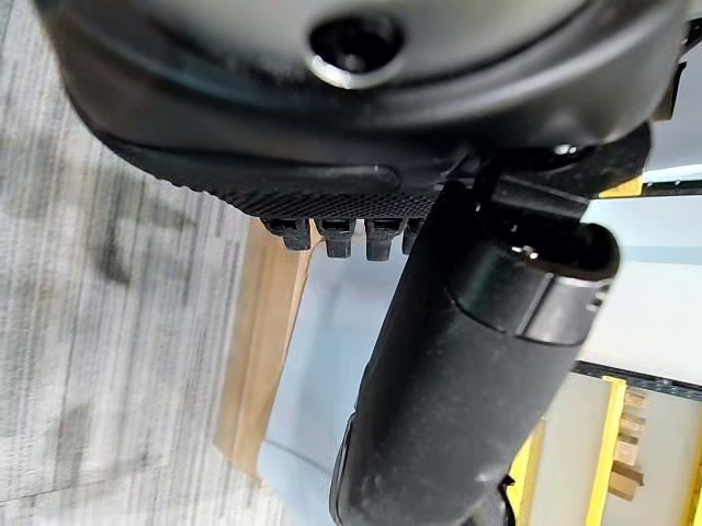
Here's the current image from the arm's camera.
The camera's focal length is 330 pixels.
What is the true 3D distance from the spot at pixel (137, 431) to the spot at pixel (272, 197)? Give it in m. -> Around 0.712m.
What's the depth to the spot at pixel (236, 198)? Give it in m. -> The depth is 0.090m.
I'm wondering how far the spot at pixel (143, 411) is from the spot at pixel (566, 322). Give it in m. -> 0.747m
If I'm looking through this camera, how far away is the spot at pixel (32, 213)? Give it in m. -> 0.470m or so.
